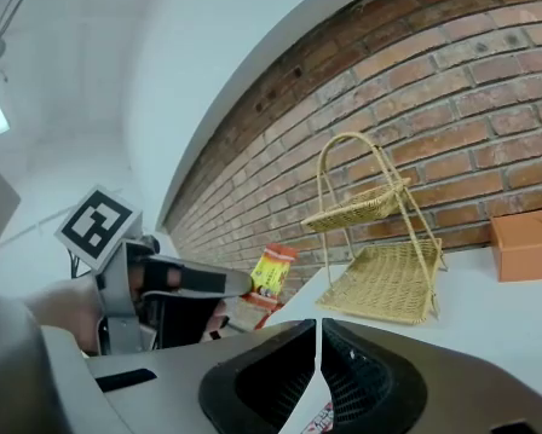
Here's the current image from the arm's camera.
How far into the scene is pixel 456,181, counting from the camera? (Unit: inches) I'd estimate 10.6 inches.
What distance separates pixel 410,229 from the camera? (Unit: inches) Pixel 410,229 sits about 8.7 inches away.
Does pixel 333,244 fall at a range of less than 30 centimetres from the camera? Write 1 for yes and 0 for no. 0
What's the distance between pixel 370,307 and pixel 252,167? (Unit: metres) They're about 0.653 metres apart.
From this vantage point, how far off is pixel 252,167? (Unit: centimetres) Its depth is about 75.2 centimetres.
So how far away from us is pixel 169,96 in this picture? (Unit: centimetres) Pixel 169,96 sits about 82.2 centimetres away.
